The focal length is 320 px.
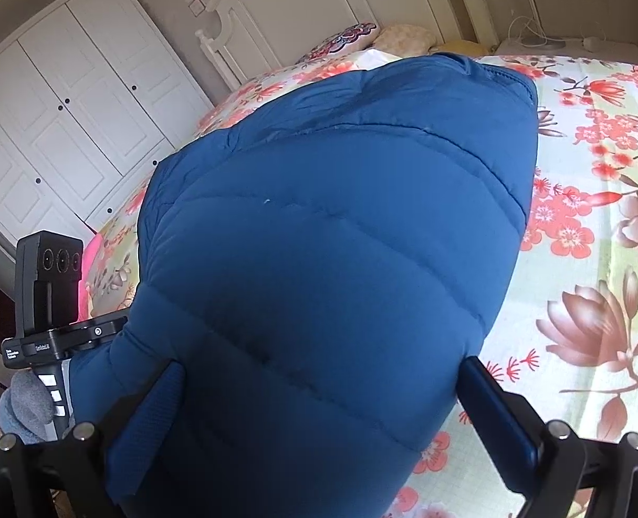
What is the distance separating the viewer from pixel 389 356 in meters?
0.096

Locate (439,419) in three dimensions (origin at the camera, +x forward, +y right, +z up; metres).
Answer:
(0.101, 0.044, -0.058)

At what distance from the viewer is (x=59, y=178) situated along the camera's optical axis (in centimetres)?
144.2

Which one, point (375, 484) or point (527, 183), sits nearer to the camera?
point (375, 484)

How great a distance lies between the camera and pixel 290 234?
11.4 centimetres

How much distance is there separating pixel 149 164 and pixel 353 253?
219.7cm

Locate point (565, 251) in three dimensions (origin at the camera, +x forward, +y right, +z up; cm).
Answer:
(14.7, 14.2, 0.6)

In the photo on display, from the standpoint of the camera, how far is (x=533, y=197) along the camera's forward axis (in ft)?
0.594

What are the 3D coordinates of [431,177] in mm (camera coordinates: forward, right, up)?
(121, 45, 33)

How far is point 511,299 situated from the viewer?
0.491 ft

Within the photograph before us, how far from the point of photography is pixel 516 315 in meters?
0.143

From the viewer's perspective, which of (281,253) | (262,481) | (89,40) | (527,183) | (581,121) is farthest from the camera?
(89,40)

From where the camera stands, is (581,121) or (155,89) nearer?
(581,121)

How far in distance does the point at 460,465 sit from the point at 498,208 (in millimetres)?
116

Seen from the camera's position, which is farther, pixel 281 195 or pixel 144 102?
pixel 144 102

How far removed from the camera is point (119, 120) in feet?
5.402

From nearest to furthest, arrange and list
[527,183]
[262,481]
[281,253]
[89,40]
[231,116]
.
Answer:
[262,481] < [281,253] < [527,183] < [231,116] < [89,40]

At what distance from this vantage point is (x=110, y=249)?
0.456 meters

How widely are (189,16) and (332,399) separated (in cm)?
214.5

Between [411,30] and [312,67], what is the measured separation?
0.662 metres

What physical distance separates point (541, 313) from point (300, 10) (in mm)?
1483

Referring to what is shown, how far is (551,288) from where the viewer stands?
0.461 feet

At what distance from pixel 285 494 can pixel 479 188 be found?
138 mm
